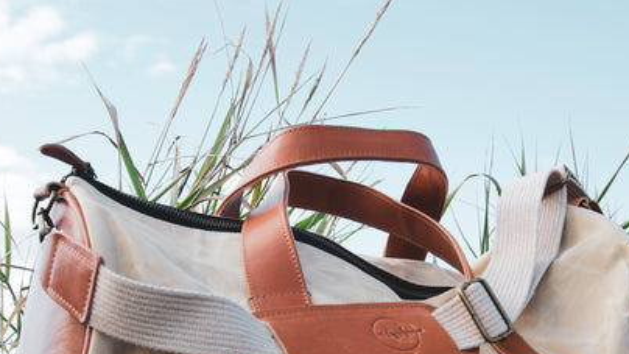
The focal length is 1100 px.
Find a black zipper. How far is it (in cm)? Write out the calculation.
Location: (235, 226)
Edge pixels: (70, 173), (447, 289)
Size in the image = √((447 − 70)² + (289 − 173)²) = 394 px
Physical size ≈ 30.4 cm
Depth = focal length × physical size ÷ size in the image = 1100 × 30.4 ÷ 394 = 84.9 cm
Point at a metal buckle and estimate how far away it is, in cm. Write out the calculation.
Location: (494, 304)
Edge pixels: (466, 281), (505, 337)
Size in the image = √((505 − 466)² + (337 − 281)²) = 68 px
Physical size ≈ 5.0 cm
Depth = focal length × physical size ÷ size in the image = 1100 × 5.0 ÷ 68 = 80.9 cm
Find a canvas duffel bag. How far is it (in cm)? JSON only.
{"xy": [329, 336], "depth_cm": 73.9}
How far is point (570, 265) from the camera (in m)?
0.863
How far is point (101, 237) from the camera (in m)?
0.727
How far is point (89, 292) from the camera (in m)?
0.691
